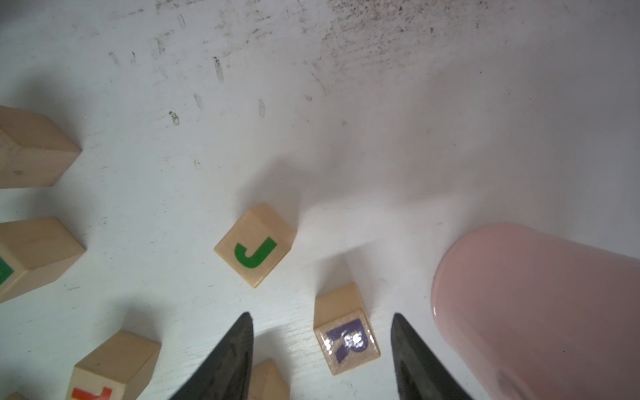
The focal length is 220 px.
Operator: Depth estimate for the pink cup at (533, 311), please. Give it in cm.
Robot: 8.9 cm from the camera.
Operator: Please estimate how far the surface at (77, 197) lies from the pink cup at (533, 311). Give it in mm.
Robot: Around 248 mm, point to point.
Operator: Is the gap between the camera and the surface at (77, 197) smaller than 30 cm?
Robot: yes
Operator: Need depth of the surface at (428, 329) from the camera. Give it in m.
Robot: Around 0.152 m.
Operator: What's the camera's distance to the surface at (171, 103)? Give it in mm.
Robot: The depth is 137 mm.
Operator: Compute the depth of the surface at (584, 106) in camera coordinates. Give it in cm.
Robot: The camera is 13.9 cm from the surface at (584, 106).
